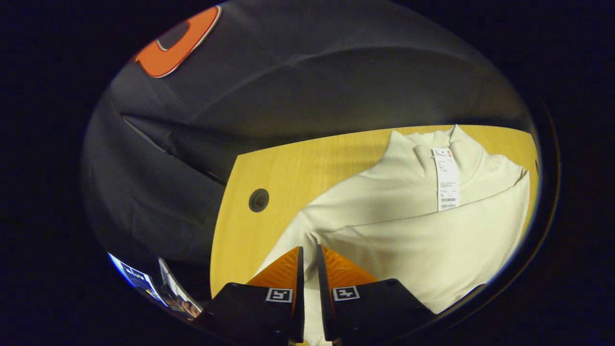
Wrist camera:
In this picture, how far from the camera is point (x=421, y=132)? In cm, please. About 23.3 centimeters.
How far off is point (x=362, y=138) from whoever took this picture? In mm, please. About 285 millimeters.
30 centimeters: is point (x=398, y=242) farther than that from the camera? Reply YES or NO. NO.
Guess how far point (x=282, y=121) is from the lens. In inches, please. About 12.0 inches.
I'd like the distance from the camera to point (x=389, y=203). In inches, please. About 7.6 inches.
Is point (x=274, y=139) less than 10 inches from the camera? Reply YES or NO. NO.
